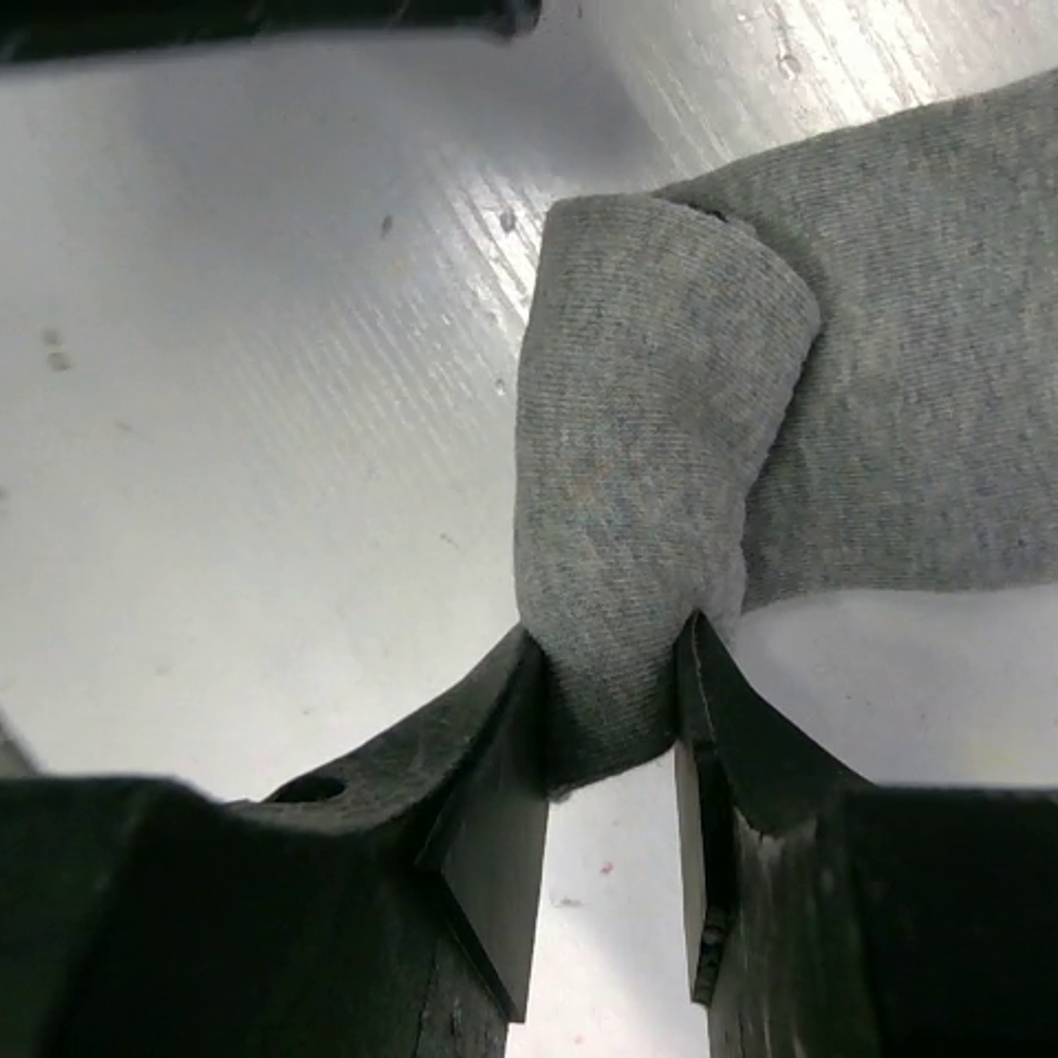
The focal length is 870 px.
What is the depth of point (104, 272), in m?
0.176
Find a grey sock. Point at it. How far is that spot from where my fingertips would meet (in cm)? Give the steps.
Where the fingertips would meet: at (617, 632), depth: about 14.9 cm
Grey sock: at (1043, 296), depth: about 13.9 cm
Ahead = object depth - fingertip depth = 13.9 - 14.9 = -1.0 cm
Right of the fingertips: about 6.9 cm
Down from the fingertips: about -5.5 cm
Distance = sqrt(ahead^2 + right^2 + down^2) = sqrt((-1.0)^2 + 6.9^2 + (-5.5)^2) = 8.9 cm
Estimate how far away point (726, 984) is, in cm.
6.4
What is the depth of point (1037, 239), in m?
0.137
